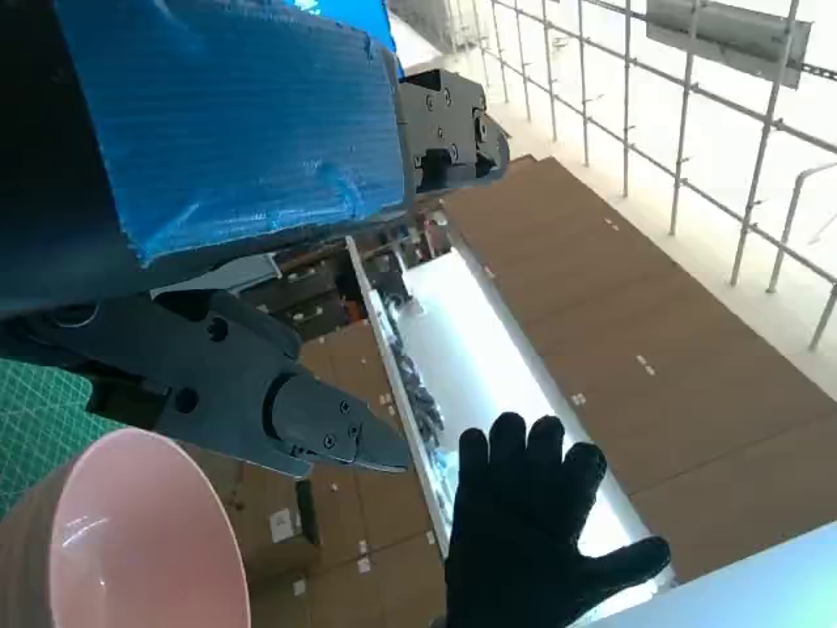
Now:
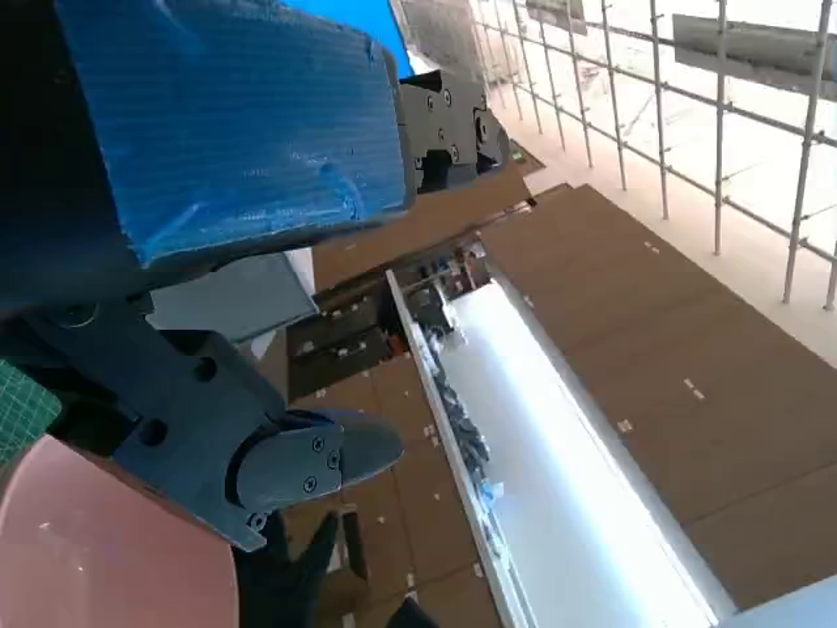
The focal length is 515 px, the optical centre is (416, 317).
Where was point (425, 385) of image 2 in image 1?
[382, 353]
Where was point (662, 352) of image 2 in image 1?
[617, 328]
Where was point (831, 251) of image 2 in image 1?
[778, 237]
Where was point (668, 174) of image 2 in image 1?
[631, 152]
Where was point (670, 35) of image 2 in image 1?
[643, 10]
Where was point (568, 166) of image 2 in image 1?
[532, 138]
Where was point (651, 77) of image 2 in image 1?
[622, 52]
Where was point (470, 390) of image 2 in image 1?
[427, 359]
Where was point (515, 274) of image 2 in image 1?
[477, 244]
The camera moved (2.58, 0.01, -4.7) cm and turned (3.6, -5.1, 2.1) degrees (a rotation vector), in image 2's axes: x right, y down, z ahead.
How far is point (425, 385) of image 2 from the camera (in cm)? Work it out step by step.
In image 1: (382, 353)
Lens distortion: small
Corrected for the turn = (382, 353) rotated by (-3.6, 5.1, -2.1) degrees = (430, 386)
Parallax in x = 430 - 425 = 5 px, too small to triangulate
Depth by eye ≈ 273.5 cm
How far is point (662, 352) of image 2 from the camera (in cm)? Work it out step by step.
In image 1: (617, 328)
Lens distortion: small
Corrected for the turn = (617, 328) rotated by (-3.6, 5.1, -2.1) degrees = (673, 353)
Parallax in x = 673 - 662 = 11 px
Pixels from centre = 673 - 416 = 257 px
Depth = (focal length × move right - pixels from centre × move ahead) / parallax = (515 × 2.58 - 257 × (-4.7)) / 11 = (1328.7 - (-1207.9)) / 11 = 2536.6 / 11 = 230.6 cm
